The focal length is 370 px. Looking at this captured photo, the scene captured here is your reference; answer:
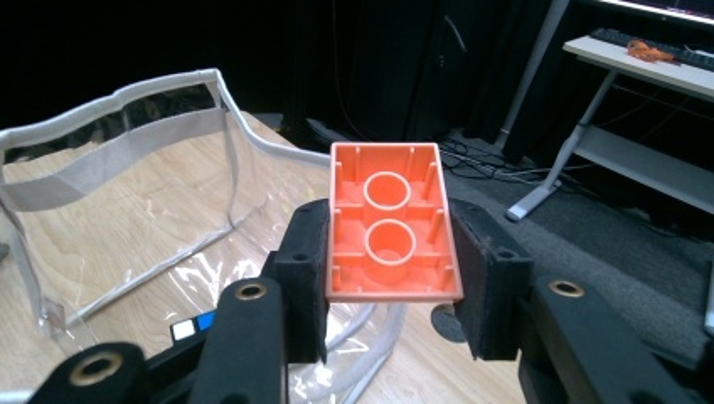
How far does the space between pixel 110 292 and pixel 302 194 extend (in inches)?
9.99

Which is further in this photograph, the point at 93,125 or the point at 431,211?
the point at 93,125

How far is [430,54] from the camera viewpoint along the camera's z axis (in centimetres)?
144.3

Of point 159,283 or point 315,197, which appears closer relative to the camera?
point 159,283

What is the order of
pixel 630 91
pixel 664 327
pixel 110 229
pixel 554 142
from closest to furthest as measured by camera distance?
pixel 110 229 → pixel 664 327 → pixel 630 91 → pixel 554 142

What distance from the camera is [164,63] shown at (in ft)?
4.023

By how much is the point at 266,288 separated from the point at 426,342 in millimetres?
343

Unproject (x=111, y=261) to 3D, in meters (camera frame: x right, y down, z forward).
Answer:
(-0.263, 0.064, 0.392)

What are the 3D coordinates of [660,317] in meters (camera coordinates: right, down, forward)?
(1.084, 0.411, 1.296)

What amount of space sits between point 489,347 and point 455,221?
0.096 ft

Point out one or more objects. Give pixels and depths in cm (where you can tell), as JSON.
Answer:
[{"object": "orange brick", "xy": [388, 224], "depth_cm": 9.3}, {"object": "bag", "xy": [127, 169]}]

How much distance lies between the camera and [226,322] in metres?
0.058

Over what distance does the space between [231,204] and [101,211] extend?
0.552 ft

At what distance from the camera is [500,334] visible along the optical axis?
0.074m

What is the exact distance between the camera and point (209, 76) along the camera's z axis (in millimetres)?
312

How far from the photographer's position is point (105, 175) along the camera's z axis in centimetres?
27.5

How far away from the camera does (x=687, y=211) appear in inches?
66.37

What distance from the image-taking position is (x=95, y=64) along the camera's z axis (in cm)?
107.5
